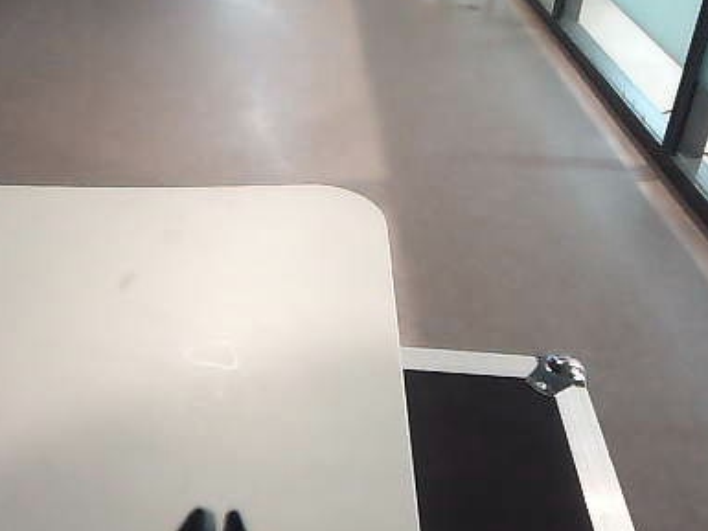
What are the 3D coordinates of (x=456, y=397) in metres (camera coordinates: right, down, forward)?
(0.079, 0.102, 0.668)

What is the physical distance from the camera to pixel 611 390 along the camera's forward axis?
1562 millimetres

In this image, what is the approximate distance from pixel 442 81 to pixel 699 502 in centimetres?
172.4

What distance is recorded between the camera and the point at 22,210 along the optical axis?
55.0 centimetres

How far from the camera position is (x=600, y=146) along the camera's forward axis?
2.440 meters

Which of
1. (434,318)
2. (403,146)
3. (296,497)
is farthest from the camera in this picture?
(403,146)

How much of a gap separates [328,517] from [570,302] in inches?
58.40

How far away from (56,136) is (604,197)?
146.1cm

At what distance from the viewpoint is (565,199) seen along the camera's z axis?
7.067 feet

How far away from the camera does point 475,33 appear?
319.5cm

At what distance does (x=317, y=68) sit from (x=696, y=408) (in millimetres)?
1704

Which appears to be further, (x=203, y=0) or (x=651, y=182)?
(x=203, y=0)

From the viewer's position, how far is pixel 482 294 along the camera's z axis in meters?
1.772

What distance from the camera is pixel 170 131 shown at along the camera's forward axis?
2313 mm

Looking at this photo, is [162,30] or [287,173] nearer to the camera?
[287,173]

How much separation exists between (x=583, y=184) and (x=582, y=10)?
1272 millimetres

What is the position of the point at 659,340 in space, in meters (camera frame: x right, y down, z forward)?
(0.591, 0.143, 1.700)

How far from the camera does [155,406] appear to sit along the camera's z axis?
41.3cm

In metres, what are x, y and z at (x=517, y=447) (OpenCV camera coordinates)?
(0.118, 0.131, 0.631)

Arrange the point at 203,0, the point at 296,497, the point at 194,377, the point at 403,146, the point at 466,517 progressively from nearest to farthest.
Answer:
the point at 296,497
the point at 194,377
the point at 466,517
the point at 403,146
the point at 203,0

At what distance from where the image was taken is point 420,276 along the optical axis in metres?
1.805

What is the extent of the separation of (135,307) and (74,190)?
146 millimetres
